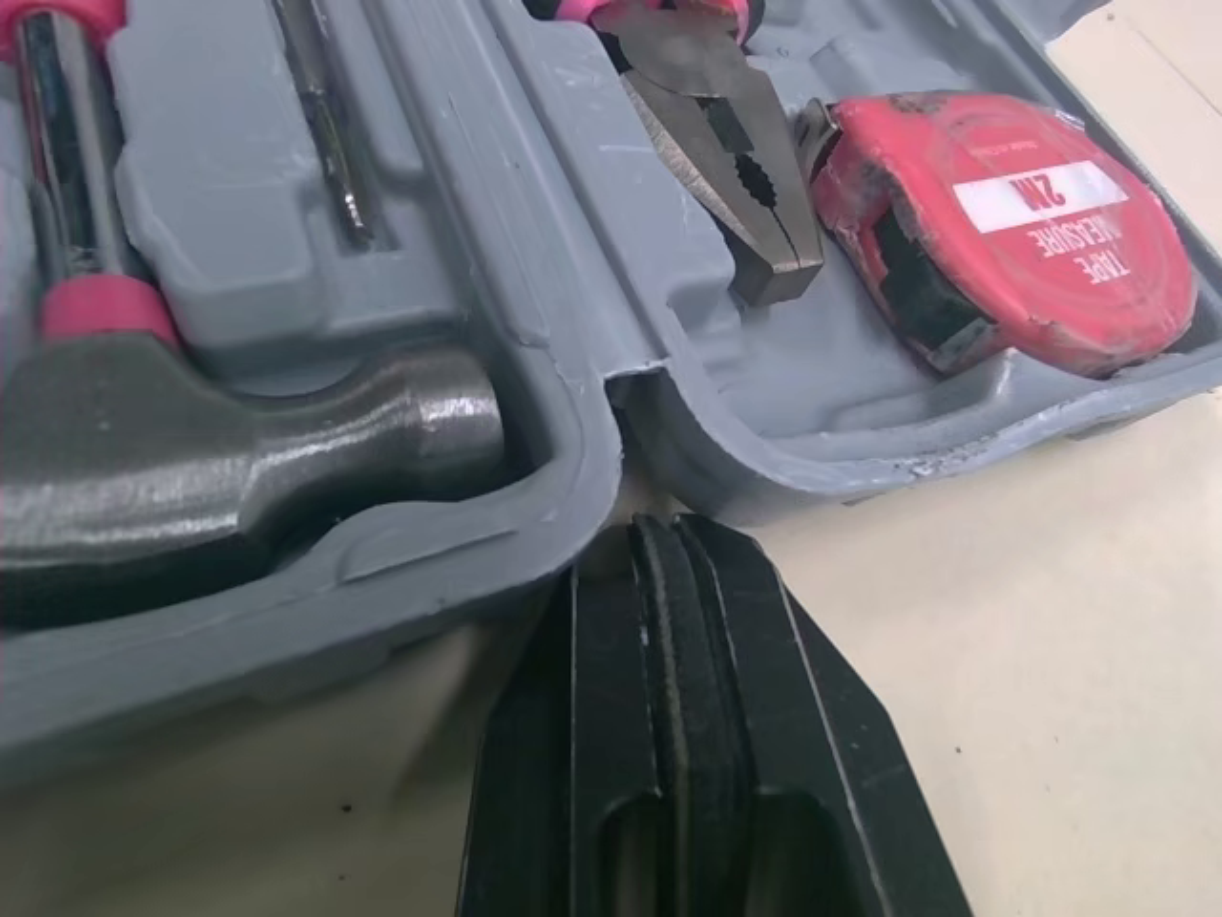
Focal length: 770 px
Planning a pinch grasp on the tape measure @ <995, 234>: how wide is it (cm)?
6.1

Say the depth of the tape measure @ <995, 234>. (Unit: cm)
12.0

